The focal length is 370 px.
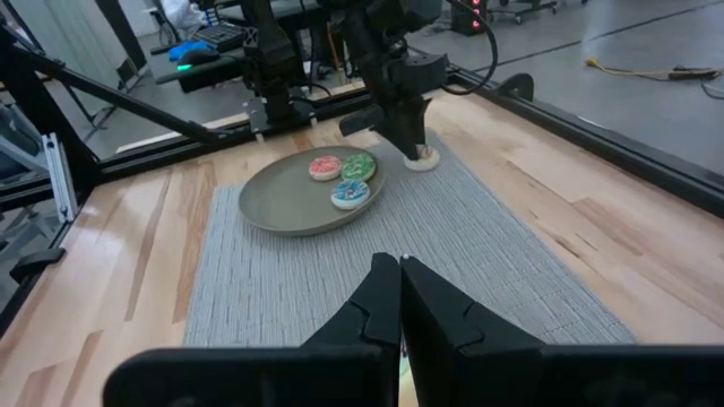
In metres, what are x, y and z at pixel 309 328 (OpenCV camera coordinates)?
(-0.049, 0.110, 0.329)

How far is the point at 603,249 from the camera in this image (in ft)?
1.138

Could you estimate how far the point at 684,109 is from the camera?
2.282 meters

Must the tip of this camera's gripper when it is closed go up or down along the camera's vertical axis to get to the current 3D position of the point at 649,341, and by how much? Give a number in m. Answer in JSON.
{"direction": "down", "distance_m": 0.083}

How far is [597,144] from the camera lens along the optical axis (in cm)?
46.9

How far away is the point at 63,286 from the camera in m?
0.436

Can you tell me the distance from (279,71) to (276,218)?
317mm

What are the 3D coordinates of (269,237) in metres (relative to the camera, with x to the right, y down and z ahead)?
(-0.114, 0.039, 0.446)

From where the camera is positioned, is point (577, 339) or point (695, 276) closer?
point (577, 339)

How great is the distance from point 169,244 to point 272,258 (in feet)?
0.512

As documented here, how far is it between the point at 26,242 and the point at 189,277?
2.339m

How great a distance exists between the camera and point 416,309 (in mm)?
81

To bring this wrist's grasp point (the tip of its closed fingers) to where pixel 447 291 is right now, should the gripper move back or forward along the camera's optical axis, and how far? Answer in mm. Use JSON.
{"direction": "back", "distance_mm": 29}

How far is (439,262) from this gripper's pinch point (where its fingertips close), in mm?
270

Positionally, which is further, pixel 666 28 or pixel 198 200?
pixel 666 28

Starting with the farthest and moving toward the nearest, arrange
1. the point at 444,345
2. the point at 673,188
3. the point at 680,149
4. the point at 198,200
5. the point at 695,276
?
the point at 680,149 > the point at 198,200 > the point at 673,188 > the point at 695,276 > the point at 444,345

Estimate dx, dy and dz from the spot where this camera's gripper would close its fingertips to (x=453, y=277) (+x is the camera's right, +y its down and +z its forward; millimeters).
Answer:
(75, 50, 240)

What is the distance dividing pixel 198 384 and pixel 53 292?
533 millimetres

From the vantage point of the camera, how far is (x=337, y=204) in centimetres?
45.5

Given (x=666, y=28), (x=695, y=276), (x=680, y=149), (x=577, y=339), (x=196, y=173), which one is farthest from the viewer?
(x=666, y=28)

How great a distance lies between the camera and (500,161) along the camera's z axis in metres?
0.500

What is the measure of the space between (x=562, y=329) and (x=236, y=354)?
0.316 metres

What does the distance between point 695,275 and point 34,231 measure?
8.956 feet

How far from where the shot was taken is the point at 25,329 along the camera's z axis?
0.388m

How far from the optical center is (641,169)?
417mm

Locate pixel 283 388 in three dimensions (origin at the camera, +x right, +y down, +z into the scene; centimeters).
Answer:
(-0.8, 1.8, 3.6)

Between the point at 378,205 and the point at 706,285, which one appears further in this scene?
the point at 378,205
